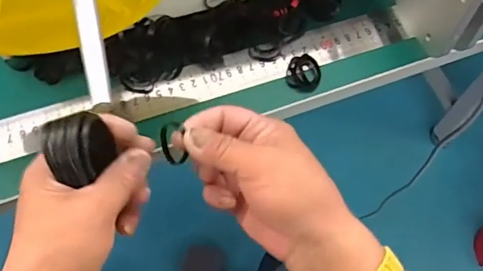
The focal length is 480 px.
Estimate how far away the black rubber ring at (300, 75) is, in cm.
39.1
